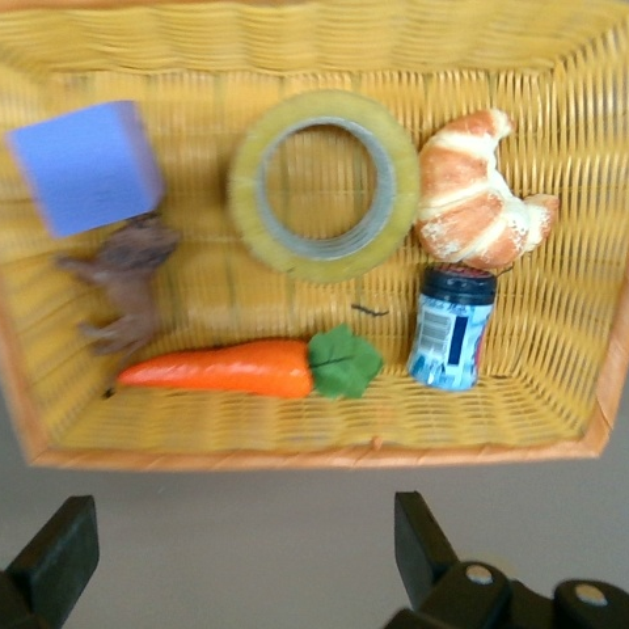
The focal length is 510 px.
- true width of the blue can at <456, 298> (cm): 4.2
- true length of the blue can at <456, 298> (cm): 8.1
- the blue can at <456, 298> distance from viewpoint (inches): 12.7
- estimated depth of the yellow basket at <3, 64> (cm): 28.5
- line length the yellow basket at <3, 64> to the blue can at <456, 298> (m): 0.302
